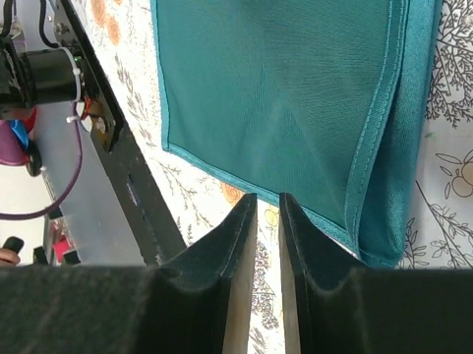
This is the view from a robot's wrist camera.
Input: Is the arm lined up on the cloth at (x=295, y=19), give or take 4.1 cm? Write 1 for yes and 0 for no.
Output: 1
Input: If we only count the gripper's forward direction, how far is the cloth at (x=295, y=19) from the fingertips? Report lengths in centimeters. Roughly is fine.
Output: 10
